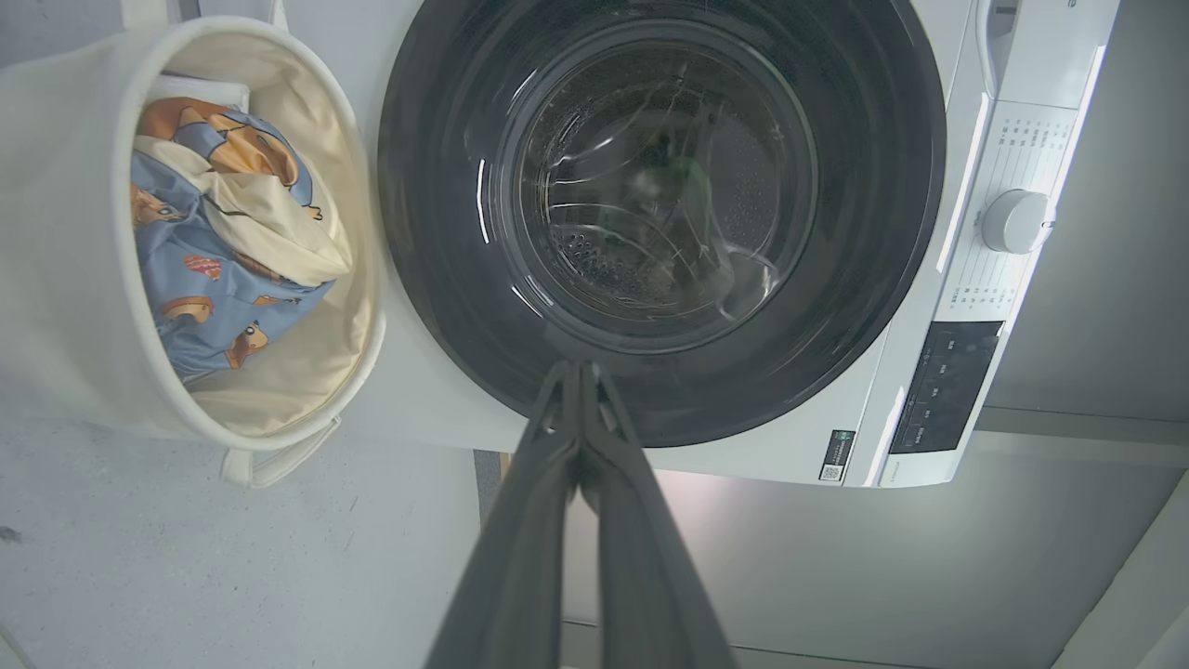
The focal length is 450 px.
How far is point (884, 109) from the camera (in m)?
0.355
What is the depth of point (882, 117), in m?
0.358
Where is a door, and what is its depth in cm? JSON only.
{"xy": [649, 215], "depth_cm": 45.9}
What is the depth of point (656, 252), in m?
0.466
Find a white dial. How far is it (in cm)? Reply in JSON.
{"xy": [1014, 220], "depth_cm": 38.6}
